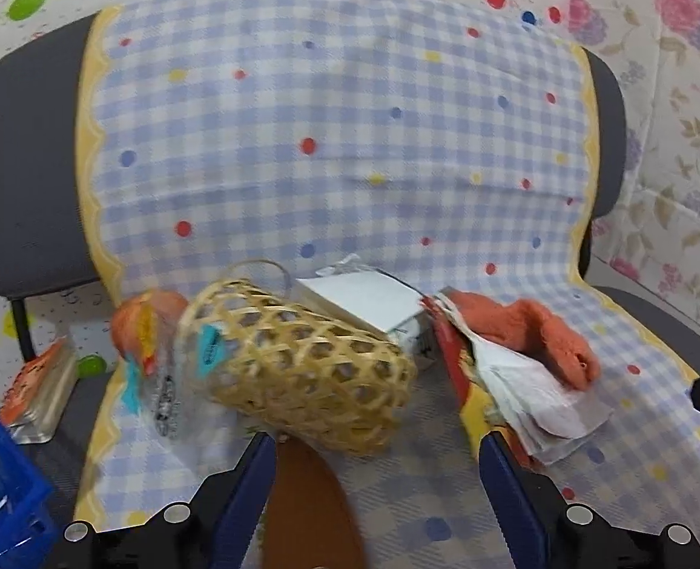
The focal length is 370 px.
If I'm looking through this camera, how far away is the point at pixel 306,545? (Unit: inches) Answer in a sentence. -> The distance between the lens and the point at pixel 306,545 is 5.8 inches.
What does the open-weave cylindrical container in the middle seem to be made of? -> It seems to be made of woven bamboo or cane strips.
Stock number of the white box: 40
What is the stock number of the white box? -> 40
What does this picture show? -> A gripper reaches toward a woven basket, a white box, a reddish-orange cloth and other small items lying on a seat covered with a blue and white checked cloth.
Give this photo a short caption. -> Assorted items on a checked cloth
